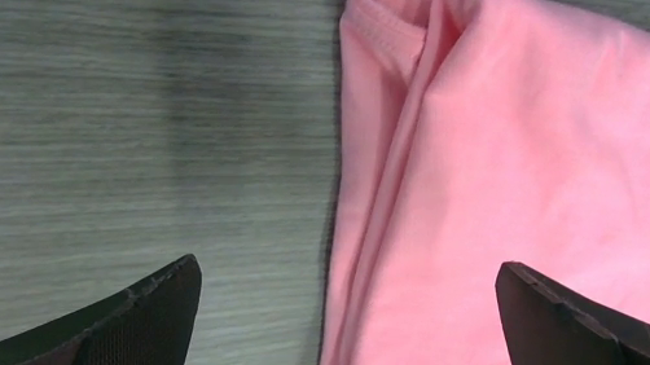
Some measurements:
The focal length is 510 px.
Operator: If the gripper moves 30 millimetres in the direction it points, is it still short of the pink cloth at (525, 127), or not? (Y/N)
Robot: Y.
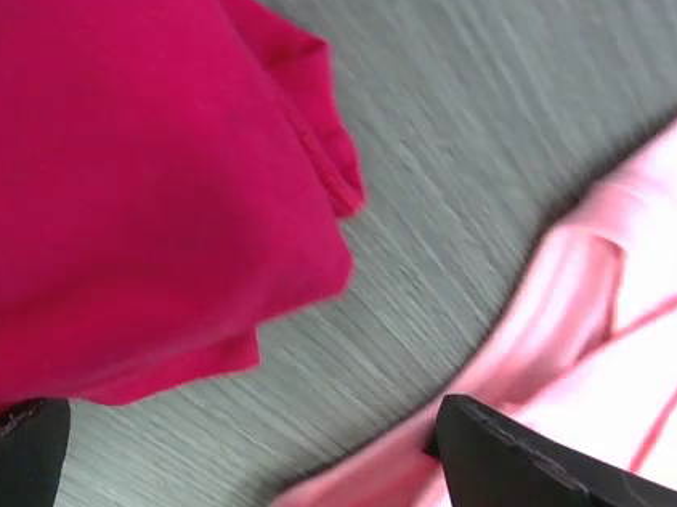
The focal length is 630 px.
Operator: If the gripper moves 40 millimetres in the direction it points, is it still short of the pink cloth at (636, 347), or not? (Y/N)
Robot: Y.
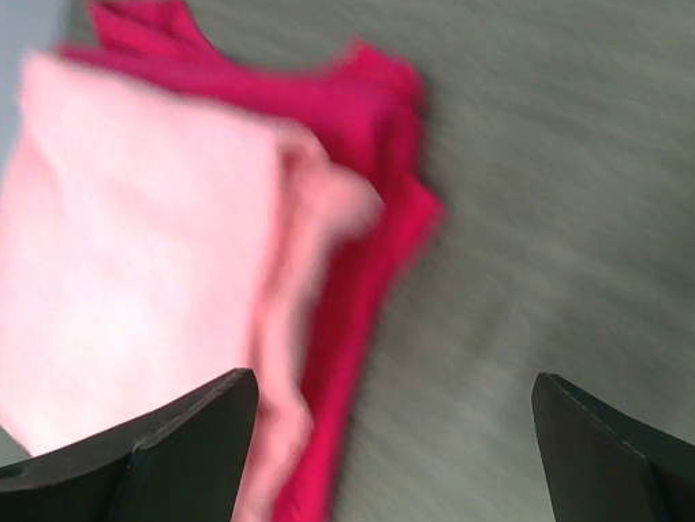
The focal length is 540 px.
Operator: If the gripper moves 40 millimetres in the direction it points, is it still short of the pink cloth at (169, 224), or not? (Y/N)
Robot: Y.
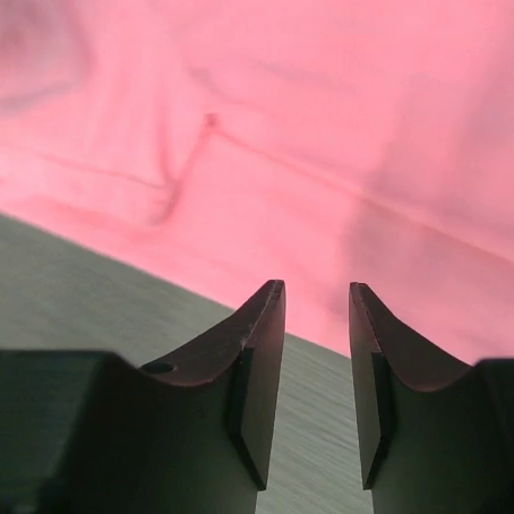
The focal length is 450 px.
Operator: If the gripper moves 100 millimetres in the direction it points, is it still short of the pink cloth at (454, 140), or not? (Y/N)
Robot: N.
